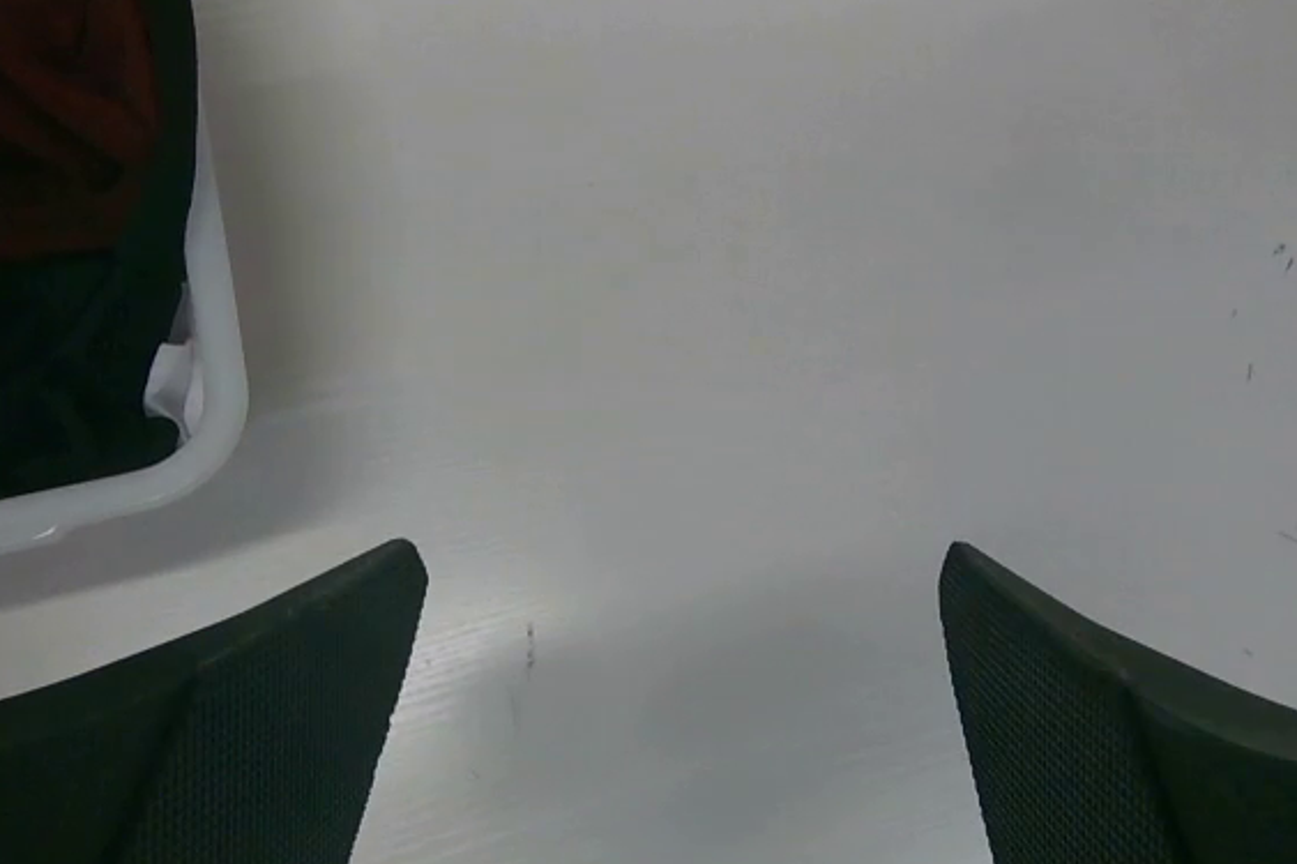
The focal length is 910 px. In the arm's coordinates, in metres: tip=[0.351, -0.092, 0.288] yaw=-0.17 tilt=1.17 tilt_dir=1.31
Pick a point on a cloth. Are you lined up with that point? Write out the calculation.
Cloth: at (63, 77)
Spot straight below the gripper: (580, 658)
Offset right in the image ≈ -0.180 m
Offset up in the image ≈ 0.169 m
Image right, in the arm's axes = (cos(yaw), sin(yaw)) = (cos(-0.17), sin(-0.17)) = (0.986, -0.169)
Image up, in the arm's axes = (-sin(yaw), cos(yaw)) = (0.169, 0.986)
Move = offset right × image right + offset up × image up = -0.180 × (0.986, -0.169) + 0.169 × (0.169, 0.986) = (-0.149, 0.197) m
New position = tip + move = (0.351, -0.092) + (-0.149, 0.197) = (0.202, 0.105) m
Distance to move = √((-0.149)² + 0.197²) = 0.247 m
Lined up (within 0.02 m)? 0.247 ≥ 0.02, so no
